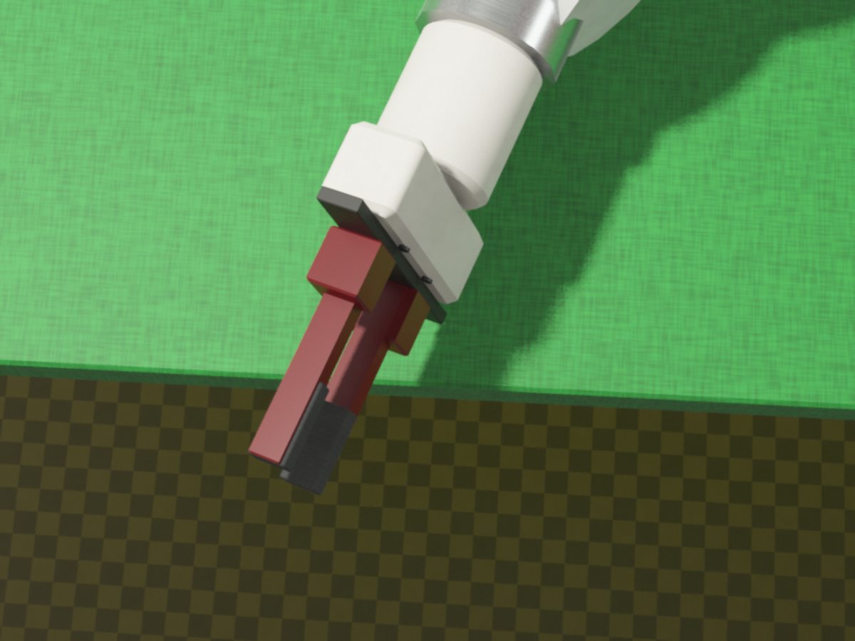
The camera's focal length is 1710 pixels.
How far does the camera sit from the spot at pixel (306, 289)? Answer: Approximately 793 millimetres
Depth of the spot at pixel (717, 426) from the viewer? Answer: Approximately 1717 millimetres
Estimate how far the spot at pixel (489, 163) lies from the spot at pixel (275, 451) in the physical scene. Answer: Approximately 147 millimetres
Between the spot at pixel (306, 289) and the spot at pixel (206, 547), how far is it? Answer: Approximately 947 millimetres
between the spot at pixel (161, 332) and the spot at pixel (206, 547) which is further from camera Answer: The spot at pixel (206, 547)
